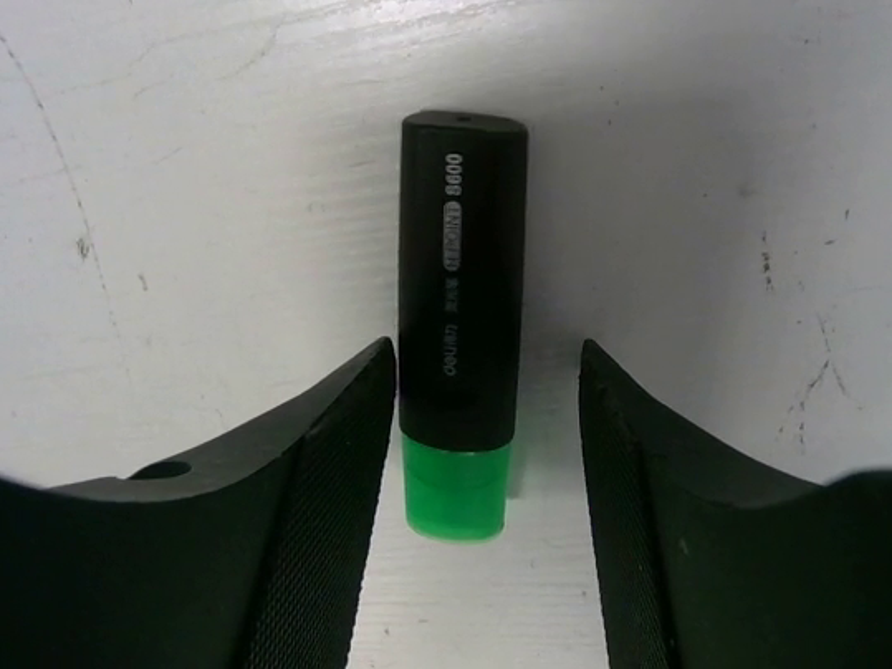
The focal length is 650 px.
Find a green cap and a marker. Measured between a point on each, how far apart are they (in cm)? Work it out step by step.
Green cap: pixel (455, 487), depth ≈ 14.1 cm
Marker: pixel (464, 187), depth ≈ 11.6 cm
Gap across the image ≈ 6.2 cm
Depth gap = 14.1 - 11.6 = 2.5 cm
Distance = √(gap across the image² + depth gap²) = √(6.2² + 2.5²) = 6.7 cm
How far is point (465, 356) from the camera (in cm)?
12.9
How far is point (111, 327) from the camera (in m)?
0.16
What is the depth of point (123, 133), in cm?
13.4
